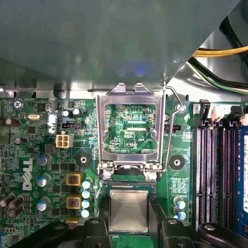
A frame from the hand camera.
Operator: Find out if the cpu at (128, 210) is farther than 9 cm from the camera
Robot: Yes.
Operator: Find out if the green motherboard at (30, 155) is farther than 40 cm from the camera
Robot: No.
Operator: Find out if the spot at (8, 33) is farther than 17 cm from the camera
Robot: No.
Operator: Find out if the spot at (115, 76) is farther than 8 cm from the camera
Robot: Yes.
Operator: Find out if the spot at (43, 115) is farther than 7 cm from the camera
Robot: Yes.
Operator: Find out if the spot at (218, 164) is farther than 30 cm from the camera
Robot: No.
